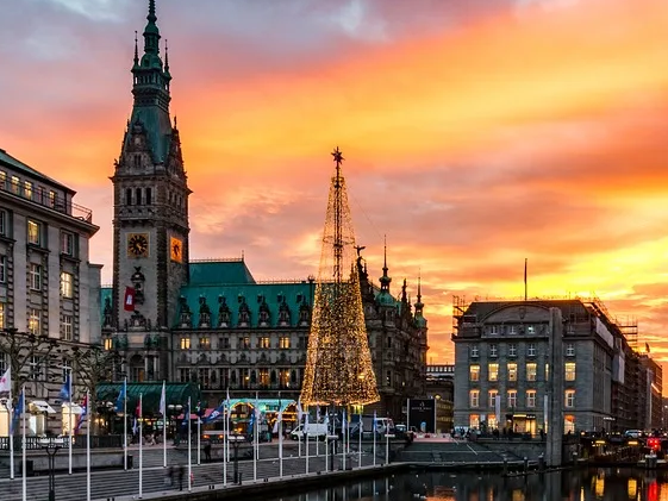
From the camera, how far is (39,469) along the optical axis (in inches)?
3131

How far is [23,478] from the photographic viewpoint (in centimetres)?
6655

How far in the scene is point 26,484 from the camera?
7117 centimetres

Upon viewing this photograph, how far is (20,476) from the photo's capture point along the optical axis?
75.1 metres

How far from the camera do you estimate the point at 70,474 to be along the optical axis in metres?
78.0

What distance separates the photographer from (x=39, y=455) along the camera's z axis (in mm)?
82112

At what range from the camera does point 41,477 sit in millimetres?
76366
